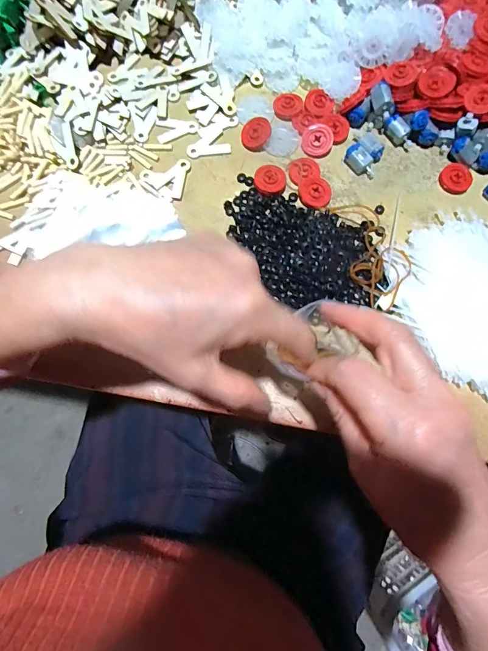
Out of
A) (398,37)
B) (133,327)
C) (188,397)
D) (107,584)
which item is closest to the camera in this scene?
(133,327)

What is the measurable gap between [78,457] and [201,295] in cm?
33.9

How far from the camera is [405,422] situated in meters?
0.163

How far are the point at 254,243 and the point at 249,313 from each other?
179 millimetres

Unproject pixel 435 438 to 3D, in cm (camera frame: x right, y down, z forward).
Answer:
(8.7, 5.1, 16.0)

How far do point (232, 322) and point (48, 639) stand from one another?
205 mm

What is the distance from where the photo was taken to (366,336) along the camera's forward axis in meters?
0.197

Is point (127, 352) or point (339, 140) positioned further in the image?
point (339, 140)

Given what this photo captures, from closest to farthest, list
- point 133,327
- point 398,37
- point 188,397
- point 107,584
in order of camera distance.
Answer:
point 133,327
point 107,584
point 188,397
point 398,37

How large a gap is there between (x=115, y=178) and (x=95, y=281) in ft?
0.779

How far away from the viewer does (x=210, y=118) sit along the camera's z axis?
38.2cm

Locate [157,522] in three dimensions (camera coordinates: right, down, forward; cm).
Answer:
(-9.4, 21.5, 38.4)

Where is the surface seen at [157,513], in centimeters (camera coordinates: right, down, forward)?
(-9.4, 20.6, 38.7)

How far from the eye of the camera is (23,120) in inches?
14.11

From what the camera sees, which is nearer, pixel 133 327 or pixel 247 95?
pixel 133 327

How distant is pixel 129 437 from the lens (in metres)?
0.394

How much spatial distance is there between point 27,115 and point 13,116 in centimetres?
1.3

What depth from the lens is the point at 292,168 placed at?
36.7 cm

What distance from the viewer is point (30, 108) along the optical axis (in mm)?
362

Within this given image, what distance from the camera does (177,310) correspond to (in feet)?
0.570

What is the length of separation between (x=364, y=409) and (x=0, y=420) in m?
1.048

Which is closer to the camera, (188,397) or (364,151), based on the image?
(188,397)

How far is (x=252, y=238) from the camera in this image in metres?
0.346
